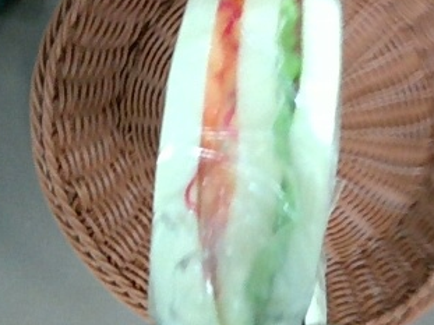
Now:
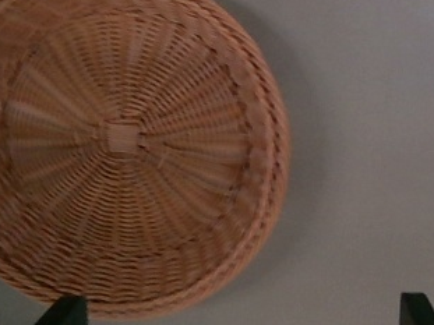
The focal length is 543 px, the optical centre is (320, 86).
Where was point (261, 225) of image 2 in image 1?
[403, 313]
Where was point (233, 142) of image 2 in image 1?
[399, 192]
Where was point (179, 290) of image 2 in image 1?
out of view
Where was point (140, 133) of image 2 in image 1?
hidden
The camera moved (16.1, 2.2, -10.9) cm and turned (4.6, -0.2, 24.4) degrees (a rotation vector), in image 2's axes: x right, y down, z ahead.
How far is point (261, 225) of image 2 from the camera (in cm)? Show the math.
Same point in image 1: (403, 313)
Lens distortion: small
Corrected for the turn = (403, 313) rotated by (-4.6, 0.2, -24.4) degrees = (507, 307)
Shift in x = 507 - 261 = 246 px
Pixels from centre = 507 - 320 = 187 px
Depth = (focal length × move right - pixels from centre × move ahead) / shift = (543 × 16.1 - 187 × (-10.9)) / 246 = (8742.3 - (-2038.3)) / 246 = 10780.6 / 246 = 43.8 cm
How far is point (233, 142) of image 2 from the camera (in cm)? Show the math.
Same point in image 1: (399, 192)
Lens distortion: small
Corrected for the turn = (399, 192) rotated by (-4.6, 0.2, -24.4) degrees = (449, 193)
Shift in x = 449 - 233 = 216 px
Pixels from centre = 449 - 320 = 129 px
Depth = (focal length × move right - pixels from centre × move ahead) / shift = (543 × 16.1 - 129 × (-10.9)) / 216 = (8742.3 - (-1406.1)) / 216 = 10148.4 / 216 = 47.0 cm
